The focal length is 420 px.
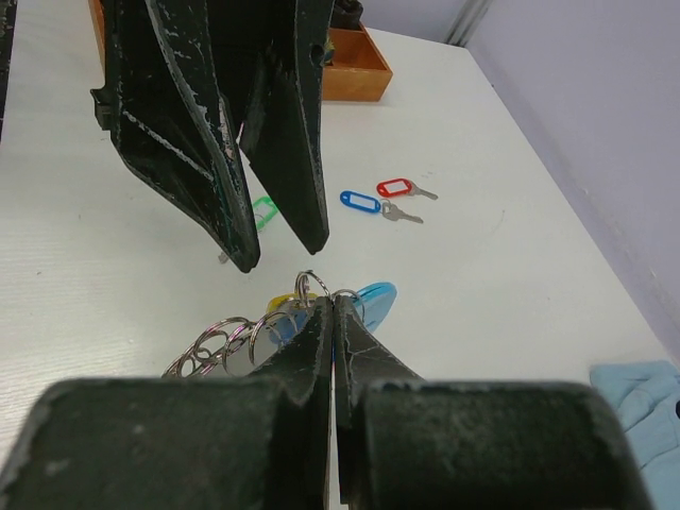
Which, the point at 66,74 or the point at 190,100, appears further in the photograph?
the point at 66,74

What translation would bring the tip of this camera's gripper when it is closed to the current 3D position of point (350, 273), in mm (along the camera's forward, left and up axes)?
(262, -12, 0)

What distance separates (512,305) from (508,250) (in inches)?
3.23

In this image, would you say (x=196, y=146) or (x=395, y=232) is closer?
(x=196, y=146)

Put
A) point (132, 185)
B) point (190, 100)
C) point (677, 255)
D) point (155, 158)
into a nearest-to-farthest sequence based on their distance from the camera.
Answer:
point (190, 100) → point (155, 158) → point (132, 185) → point (677, 255)

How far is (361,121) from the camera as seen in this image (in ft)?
1.810

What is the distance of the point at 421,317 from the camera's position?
414mm

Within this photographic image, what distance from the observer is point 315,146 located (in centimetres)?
17.0

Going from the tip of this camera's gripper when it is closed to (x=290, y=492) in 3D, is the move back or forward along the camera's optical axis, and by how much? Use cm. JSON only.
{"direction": "back", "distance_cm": 10.3}

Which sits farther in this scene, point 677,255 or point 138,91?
point 677,255

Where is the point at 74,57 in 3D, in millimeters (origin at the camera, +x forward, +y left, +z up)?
(434, 280, 210)

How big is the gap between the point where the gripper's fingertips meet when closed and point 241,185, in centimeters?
5.4

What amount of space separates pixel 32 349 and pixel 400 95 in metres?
0.549

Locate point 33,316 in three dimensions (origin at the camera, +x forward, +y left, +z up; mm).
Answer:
(292, 218, -42)

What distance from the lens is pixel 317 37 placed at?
0.165 meters

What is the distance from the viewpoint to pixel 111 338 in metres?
0.303

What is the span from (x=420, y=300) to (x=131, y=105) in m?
0.330

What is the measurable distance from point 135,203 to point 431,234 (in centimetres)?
31.3

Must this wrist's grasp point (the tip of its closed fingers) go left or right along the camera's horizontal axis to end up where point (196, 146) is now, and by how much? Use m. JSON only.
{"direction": "left", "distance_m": 0.052}

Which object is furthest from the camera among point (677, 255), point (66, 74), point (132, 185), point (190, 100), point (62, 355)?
point (677, 255)

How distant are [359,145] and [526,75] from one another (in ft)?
1.306

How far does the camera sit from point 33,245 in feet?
1.042

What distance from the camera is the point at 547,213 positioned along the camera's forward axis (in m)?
0.593

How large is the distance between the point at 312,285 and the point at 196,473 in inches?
14.12

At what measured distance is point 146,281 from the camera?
33.5 centimetres

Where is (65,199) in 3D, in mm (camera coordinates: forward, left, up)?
(347, 232, 48)

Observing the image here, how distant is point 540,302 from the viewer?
19.20 inches
